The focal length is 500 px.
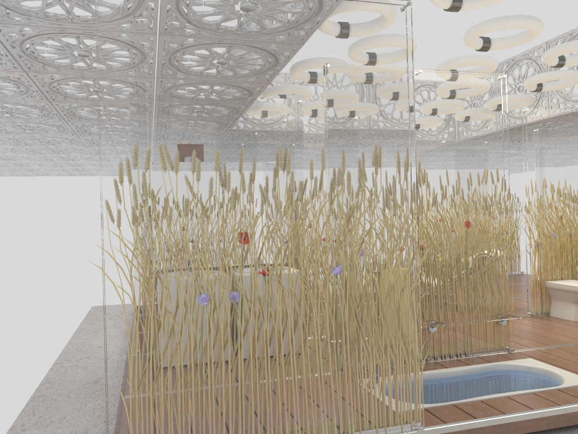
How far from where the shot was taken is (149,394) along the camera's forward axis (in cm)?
259

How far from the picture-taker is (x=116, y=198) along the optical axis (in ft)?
8.39

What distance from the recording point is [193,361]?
265cm

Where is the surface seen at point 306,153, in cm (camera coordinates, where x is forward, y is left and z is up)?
(283, -10, 36)

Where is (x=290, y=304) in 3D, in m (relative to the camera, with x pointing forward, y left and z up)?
(2.80, -0.01, -0.49)

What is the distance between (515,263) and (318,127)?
9189 millimetres

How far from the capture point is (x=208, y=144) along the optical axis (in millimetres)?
2686

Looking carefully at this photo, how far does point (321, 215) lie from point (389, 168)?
515 millimetres

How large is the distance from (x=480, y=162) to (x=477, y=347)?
66.7 inches

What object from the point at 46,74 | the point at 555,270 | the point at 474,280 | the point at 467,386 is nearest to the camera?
the point at 467,386

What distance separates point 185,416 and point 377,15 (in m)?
2.51

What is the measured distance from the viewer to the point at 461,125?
455 centimetres

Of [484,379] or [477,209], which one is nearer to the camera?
[484,379]

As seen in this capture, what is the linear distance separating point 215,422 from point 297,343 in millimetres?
602

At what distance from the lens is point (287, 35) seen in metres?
2.81

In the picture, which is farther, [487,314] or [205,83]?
[487,314]

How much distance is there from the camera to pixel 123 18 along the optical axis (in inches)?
101

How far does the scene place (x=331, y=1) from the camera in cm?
289

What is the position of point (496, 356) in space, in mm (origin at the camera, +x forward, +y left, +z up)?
(4564, -1891, -1274)

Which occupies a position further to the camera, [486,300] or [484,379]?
[486,300]

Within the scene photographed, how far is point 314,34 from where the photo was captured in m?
2.86

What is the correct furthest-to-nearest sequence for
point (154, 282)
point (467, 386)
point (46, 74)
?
point (46, 74)
point (467, 386)
point (154, 282)

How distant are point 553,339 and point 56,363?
5.21m
